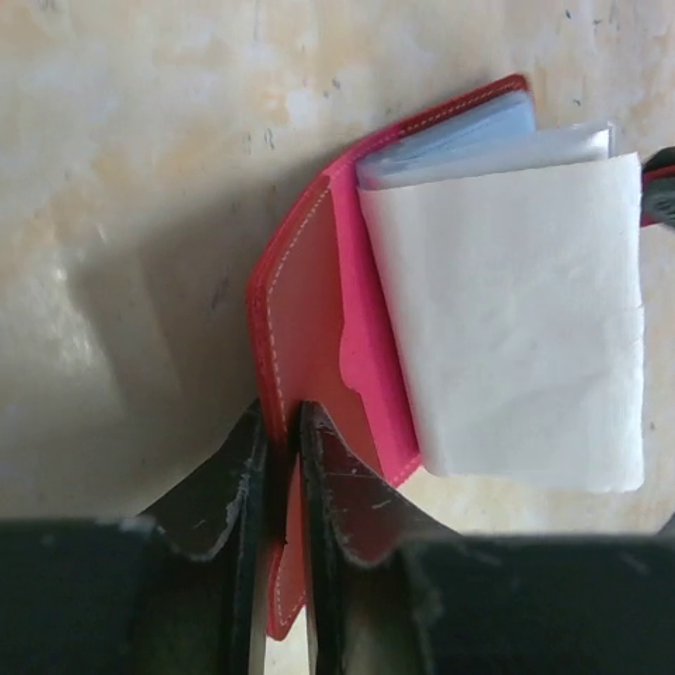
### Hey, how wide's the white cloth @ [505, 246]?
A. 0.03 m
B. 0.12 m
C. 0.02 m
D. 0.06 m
D.

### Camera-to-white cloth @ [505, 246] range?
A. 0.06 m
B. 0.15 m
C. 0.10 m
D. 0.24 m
B.

